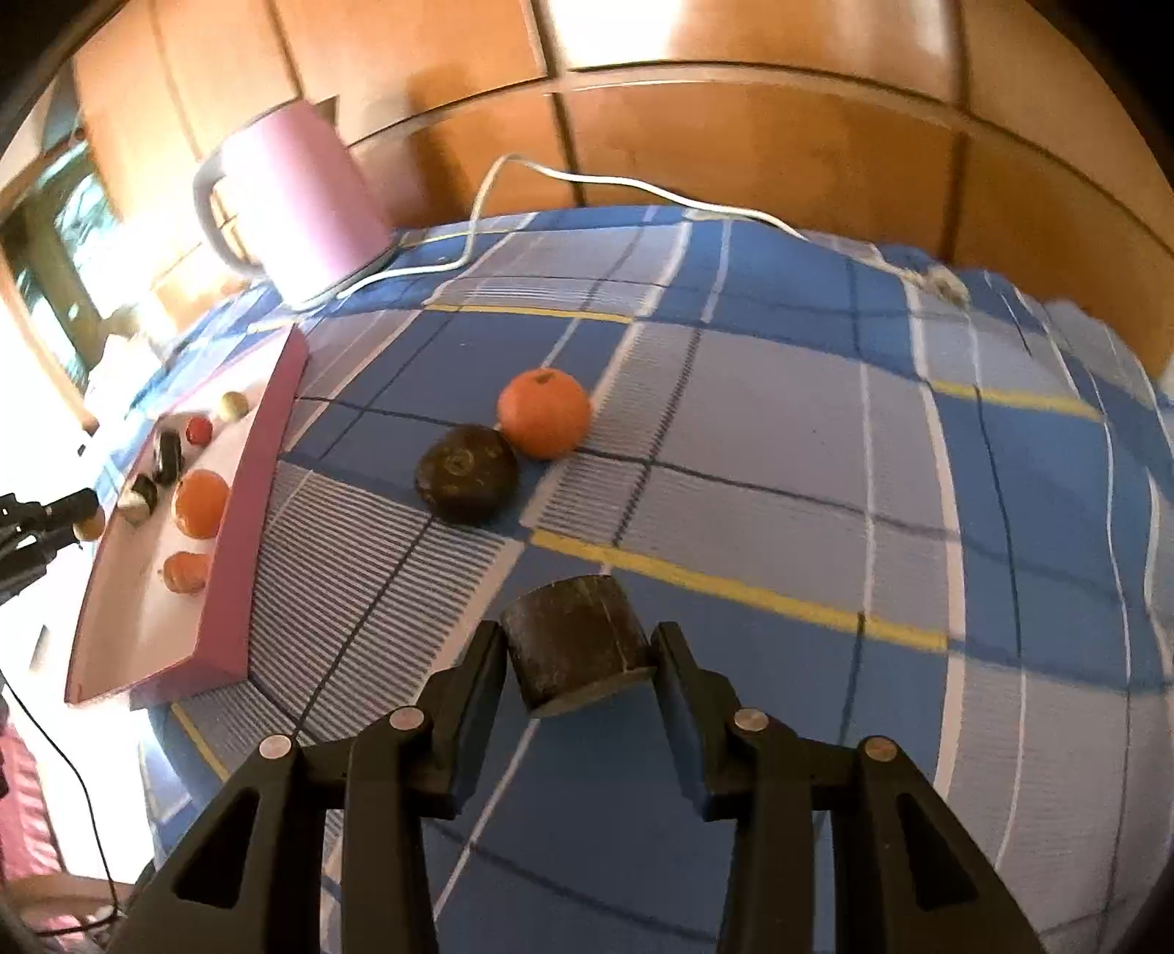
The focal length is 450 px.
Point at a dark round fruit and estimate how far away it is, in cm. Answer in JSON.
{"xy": [467, 475], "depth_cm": 16.8}
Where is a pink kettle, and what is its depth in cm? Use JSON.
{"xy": [312, 220], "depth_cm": 32.2}
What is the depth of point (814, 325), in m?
0.226
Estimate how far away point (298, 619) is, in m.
0.161
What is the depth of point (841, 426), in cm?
18.0
